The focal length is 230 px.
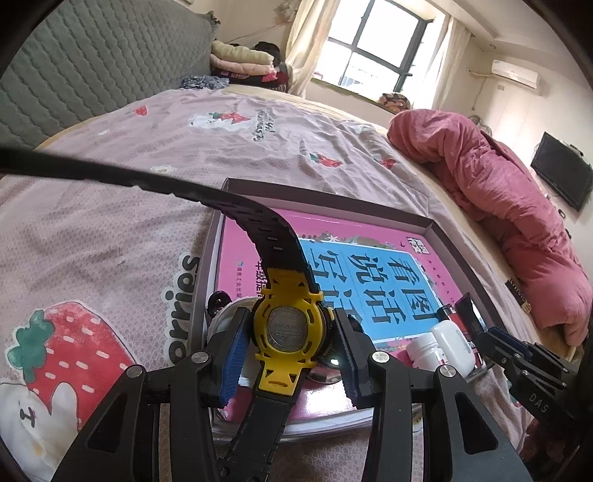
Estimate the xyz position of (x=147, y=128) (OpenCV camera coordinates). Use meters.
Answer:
(-0.286, -0.248, 0.334)

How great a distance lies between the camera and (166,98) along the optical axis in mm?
493

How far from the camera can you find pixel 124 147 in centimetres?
26.6

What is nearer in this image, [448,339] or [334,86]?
[448,339]

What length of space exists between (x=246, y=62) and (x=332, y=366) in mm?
1892

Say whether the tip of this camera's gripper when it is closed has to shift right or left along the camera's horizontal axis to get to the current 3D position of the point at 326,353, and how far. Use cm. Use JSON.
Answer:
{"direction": "right", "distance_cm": 1.8}

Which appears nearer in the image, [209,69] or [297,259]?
[297,259]

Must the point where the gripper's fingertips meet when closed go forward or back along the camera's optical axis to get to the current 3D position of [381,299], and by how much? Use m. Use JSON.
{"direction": "forward", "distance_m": 0.065}

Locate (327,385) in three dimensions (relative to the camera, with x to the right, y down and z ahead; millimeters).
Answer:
(22, 84, 128)

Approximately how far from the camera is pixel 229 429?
0.086m

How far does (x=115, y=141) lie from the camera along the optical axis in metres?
0.270

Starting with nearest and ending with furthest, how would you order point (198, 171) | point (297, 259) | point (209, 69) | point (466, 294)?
point (297, 259)
point (466, 294)
point (198, 171)
point (209, 69)

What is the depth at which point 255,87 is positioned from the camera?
1.309m

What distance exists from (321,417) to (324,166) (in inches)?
15.66

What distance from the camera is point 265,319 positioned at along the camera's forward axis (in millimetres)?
106

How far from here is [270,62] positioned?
1293 millimetres

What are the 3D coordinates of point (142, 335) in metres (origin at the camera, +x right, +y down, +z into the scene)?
(-0.096, 0.052, 0.117)

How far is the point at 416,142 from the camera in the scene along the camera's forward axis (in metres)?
0.781

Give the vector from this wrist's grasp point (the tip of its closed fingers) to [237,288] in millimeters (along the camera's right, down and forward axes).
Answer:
(-41, -9, 35)

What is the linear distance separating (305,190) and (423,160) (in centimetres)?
85.9

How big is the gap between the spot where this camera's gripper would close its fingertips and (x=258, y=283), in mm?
53

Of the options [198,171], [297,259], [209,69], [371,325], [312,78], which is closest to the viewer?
[297,259]

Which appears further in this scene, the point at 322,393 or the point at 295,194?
the point at 295,194

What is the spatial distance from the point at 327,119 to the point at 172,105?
1.686 ft

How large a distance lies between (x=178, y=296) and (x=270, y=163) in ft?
0.887

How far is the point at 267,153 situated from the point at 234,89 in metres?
1.096

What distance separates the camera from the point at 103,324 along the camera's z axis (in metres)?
0.108
